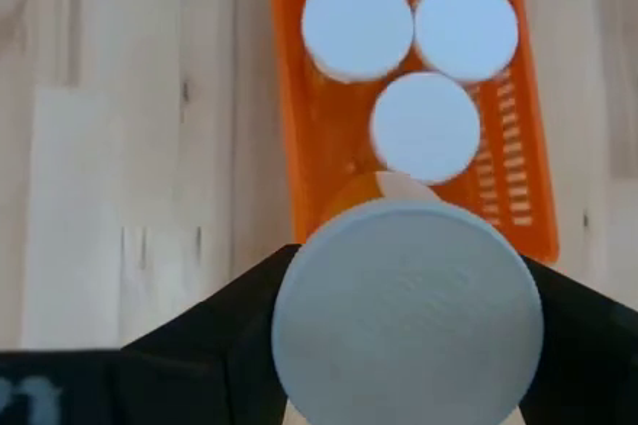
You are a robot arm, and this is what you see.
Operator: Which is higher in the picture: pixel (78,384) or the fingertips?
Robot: the fingertips
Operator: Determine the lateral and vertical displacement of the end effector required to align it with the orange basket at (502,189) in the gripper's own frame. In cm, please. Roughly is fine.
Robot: 6 cm to the right; 3 cm down
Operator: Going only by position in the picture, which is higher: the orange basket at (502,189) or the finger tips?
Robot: the orange basket at (502,189)
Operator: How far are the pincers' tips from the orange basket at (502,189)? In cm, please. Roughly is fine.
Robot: 14 cm
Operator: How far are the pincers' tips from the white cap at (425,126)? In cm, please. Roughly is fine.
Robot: 9 cm
